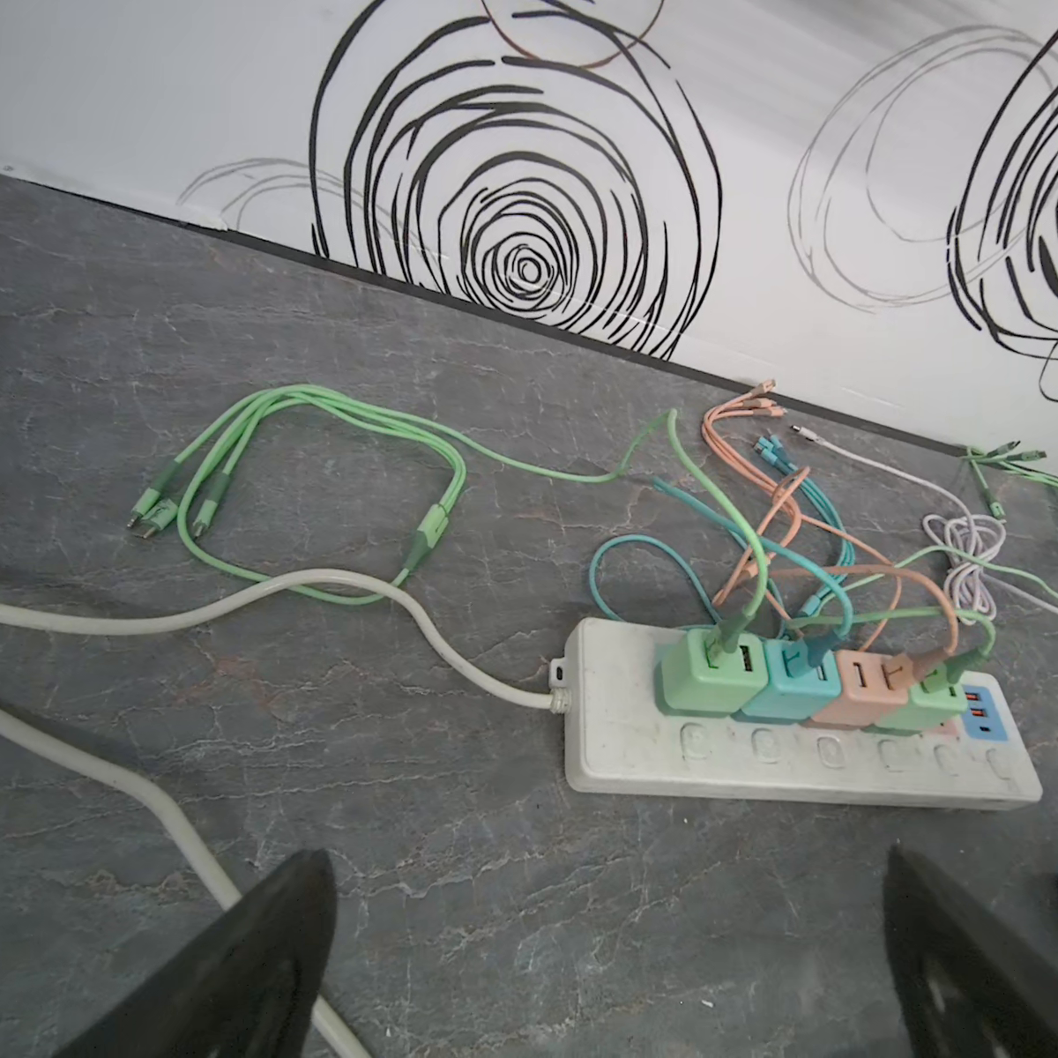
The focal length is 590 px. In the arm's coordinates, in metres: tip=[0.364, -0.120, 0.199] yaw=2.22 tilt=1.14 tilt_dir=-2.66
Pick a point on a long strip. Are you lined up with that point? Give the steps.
Long strip: pixel (777, 770)
Where the gripper would land if lowered straight down: (441, 960)
Offset right in the picture: about 0.156 m
Offset up in the picture: about 0.076 m
Picture right, in the arm's axes = (cos(yaw), sin(yaw)) = (cos(2.22), sin(2.22)) = (-0.605, 0.797)
Picture up, in the arm's axes = (-sin(yaw), cos(yaw)) = (-0.797, -0.605)
Move = offset right * picture right + offset up * picture up = 0.156 * (-0.605, 0.797) + 0.076 * (-0.797, -0.605) = (-0.155, 0.078) m
New position = tip + move = (0.364, -0.120) + (-0.155, 0.078) = (0.209, -0.042) m
Length of the move = sqrt((-0.155)^2 + 0.078^2) = 0.174 m
Lined up (within 0.02 m)? 0.174 >= 0.02, so no
